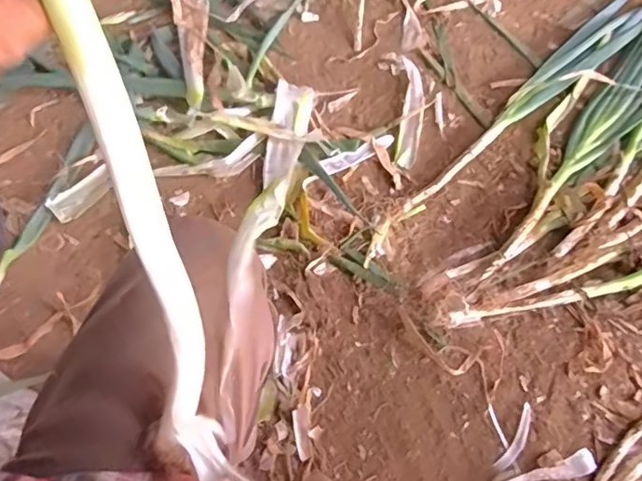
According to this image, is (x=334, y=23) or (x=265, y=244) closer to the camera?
(x=265, y=244)

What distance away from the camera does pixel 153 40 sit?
1.01m

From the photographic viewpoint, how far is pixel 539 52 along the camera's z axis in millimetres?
1086

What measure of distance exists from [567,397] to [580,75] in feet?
1.99

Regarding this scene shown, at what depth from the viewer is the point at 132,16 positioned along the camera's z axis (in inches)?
40.84

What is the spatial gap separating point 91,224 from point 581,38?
1009 mm

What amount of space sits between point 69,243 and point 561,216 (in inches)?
31.86

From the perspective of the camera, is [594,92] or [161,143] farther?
[594,92]

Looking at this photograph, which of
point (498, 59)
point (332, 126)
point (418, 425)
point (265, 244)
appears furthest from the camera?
point (498, 59)

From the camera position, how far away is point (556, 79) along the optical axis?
1.01 metres

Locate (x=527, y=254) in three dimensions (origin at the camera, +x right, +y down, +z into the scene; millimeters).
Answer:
(346, 24, 872)

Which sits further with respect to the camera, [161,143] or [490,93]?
[490,93]

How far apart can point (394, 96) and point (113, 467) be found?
83.2cm

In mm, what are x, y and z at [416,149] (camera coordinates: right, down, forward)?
(173, -166, 957)

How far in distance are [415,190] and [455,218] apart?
0.09 metres

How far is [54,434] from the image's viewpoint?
0.36 meters

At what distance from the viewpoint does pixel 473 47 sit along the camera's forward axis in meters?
1.08

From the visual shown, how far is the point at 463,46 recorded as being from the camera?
108.2 centimetres

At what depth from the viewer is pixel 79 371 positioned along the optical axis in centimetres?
35.4

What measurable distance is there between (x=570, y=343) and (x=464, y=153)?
371 millimetres

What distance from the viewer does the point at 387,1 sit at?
1109mm

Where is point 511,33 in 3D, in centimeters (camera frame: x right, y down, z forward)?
(39.9, -43.3, 110.5)

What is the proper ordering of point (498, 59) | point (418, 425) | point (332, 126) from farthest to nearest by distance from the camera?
point (498, 59), point (332, 126), point (418, 425)
